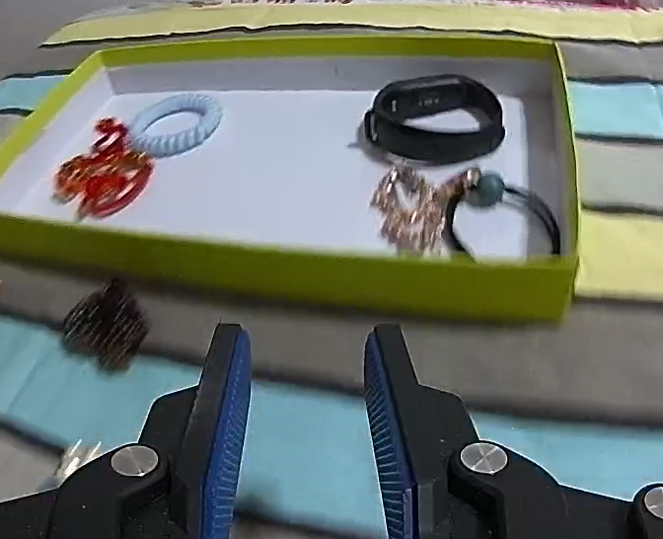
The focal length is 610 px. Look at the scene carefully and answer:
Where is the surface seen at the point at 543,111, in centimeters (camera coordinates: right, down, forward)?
(10.8, -7.8, 28.7)

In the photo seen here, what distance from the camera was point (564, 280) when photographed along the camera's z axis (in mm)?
191

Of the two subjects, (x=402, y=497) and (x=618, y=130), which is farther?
(x=618, y=130)

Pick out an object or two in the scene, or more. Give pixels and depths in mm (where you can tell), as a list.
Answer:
- lime-green tray (268, 272): 222 mm
- black fitness band (436, 116)
- light-blue coil hair tie (180, 121)
- red-and-gold bracelet (103, 179)
- rose-gold chain (411, 210)
- teal bead (489, 186): 245 mm

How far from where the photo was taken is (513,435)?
0.603 feet

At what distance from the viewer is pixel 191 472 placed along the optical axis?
0.080 m

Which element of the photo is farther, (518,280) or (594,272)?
(594,272)

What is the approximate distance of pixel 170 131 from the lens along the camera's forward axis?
0.324 m

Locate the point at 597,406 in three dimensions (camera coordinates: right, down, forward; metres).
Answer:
(0.088, 0.047, 0.185)

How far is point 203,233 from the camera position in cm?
26.5

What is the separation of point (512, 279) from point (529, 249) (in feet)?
0.142

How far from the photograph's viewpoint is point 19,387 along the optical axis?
22.1 centimetres

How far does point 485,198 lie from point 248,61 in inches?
6.52

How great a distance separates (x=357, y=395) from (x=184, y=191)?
0.458 feet

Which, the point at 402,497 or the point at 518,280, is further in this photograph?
the point at 518,280

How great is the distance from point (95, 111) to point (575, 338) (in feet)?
0.999

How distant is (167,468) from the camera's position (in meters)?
0.080

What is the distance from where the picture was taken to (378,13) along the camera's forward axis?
38.6cm
